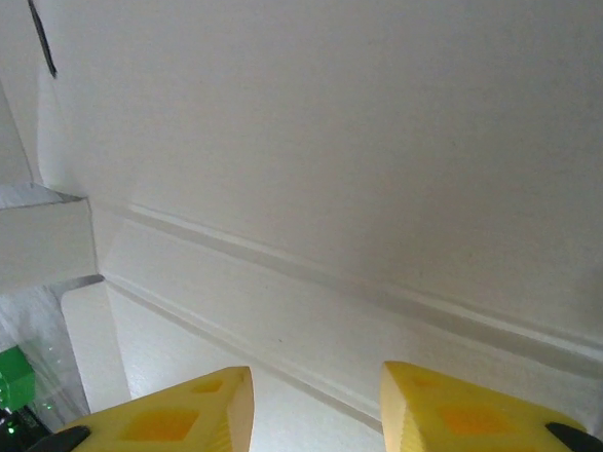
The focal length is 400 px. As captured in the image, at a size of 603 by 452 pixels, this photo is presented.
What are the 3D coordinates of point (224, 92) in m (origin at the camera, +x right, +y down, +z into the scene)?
(-0.022, -0.038, 0.116)

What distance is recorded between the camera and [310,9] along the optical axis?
0.092 metres

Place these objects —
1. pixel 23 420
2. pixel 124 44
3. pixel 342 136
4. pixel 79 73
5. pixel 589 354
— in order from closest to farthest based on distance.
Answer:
pixel 589 354, pixel 342 136, pixel 124 44, pixel 79 73, pixel 23 420

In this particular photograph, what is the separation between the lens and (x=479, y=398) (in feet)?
0.234

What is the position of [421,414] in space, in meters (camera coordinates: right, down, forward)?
(0.020, 0.032, 0.066)

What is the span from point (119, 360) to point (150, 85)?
0.512 feet

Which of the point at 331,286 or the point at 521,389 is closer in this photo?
the point at 521,389

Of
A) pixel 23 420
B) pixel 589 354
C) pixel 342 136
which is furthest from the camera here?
pixel 23 420

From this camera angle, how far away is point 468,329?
89mm

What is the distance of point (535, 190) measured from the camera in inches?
2.89

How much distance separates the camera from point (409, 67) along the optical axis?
0.267ft

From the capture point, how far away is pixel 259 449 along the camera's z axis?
15.9 centimetres

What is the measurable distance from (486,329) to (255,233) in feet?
0.228

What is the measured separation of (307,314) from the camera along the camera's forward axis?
120 mm

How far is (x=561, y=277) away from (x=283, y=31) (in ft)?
0.269

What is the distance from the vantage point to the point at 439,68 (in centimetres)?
7.8

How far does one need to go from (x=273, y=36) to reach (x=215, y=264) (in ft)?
0.252

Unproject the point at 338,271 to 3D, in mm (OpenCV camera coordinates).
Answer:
(10, 12, 108)

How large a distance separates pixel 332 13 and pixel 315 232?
0.053 m

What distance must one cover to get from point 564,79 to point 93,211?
0.186 m

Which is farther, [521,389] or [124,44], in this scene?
[124,44]

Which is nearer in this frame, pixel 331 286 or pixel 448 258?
pixel 448 258

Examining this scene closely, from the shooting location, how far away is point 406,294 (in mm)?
97
